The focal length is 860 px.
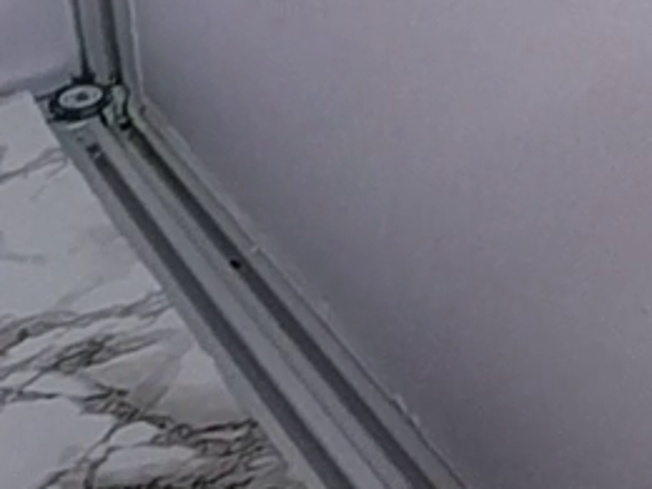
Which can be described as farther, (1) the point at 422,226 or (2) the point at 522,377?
(1) the point at 422,226

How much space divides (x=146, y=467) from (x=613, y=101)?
0.188m

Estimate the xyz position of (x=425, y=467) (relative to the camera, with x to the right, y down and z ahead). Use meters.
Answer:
(0.036, 0.079, 0.300)

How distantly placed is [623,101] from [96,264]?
24.0cm

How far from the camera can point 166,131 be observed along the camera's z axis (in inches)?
19.78

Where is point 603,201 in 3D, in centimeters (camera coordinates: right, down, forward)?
(7.3, -1.1, 22.0)

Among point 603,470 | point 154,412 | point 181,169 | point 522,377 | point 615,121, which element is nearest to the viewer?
point 615,121

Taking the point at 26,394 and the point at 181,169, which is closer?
the point at 26,394

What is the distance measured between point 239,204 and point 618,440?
0.842 feet

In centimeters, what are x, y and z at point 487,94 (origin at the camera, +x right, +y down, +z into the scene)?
(4.7, -4.3, 24.7)

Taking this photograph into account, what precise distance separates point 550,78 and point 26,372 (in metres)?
0.216

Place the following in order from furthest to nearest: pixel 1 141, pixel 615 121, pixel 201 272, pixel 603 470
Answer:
pixel 1 141 → pixel 201 272 → pixel 603 470 → pixel 615 121

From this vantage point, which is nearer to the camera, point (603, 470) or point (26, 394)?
point (603, 470)

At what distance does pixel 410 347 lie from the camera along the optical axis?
0.336m

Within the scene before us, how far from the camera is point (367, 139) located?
31.4 centimetres

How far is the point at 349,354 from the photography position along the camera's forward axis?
15.06 inches

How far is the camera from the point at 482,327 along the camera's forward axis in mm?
288

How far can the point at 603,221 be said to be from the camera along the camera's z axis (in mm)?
222

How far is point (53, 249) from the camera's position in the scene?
14.60 inches

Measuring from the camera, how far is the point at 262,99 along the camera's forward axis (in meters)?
0.382

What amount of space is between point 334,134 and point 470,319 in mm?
92

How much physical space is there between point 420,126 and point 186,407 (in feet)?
0.419

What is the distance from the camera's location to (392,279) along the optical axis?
33.3 centimetres
